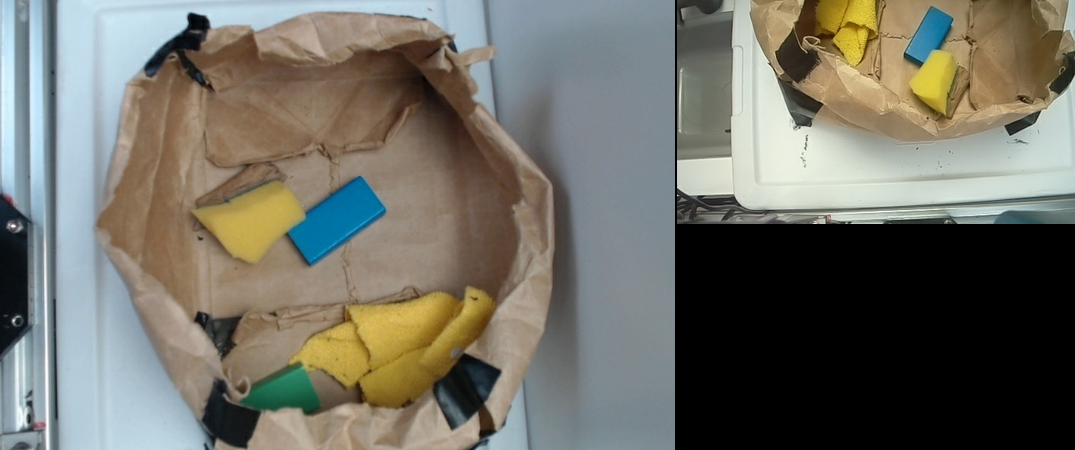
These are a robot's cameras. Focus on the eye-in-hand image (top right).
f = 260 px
Does the blue block at <928, 34> stretch wider than 2 inches? Write 1 for yes and 0 for no. 0
Check which of the white plastic lid at <921, 164> and the sink at <689, 95> is farther from the camera. The sink
Give an estimate of the overall length of the blue block at <928, 34>. Approximately 2.5 inches
